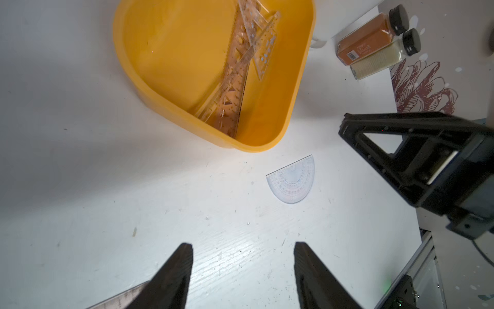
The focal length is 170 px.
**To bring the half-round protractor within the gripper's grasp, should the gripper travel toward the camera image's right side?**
yes

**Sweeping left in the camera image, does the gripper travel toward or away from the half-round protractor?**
away from

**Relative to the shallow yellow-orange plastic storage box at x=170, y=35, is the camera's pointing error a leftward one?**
no

